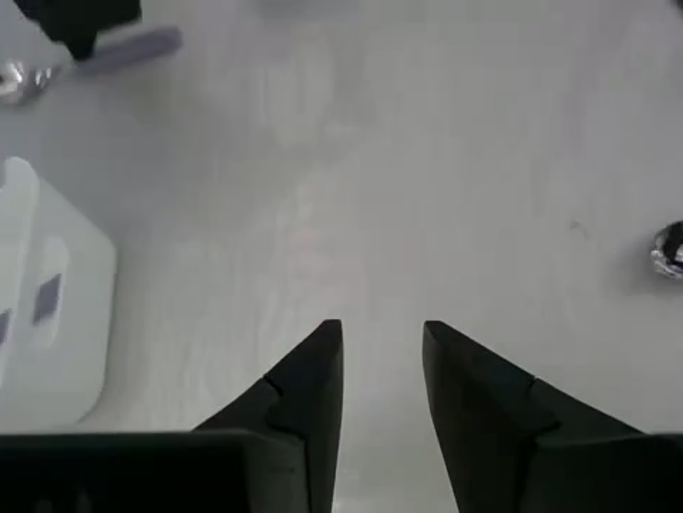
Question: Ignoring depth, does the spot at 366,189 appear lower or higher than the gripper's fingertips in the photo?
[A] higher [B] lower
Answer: [A]

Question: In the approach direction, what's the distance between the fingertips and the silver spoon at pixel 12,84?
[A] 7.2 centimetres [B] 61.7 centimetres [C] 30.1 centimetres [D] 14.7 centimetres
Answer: [C]

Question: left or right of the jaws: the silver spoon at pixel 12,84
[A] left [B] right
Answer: [A]

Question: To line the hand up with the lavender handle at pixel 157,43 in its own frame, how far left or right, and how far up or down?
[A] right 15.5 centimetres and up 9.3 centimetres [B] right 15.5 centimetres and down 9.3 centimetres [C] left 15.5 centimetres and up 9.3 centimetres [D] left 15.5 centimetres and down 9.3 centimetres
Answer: [C]

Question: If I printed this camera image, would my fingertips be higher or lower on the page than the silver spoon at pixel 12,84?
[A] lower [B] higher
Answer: [A]

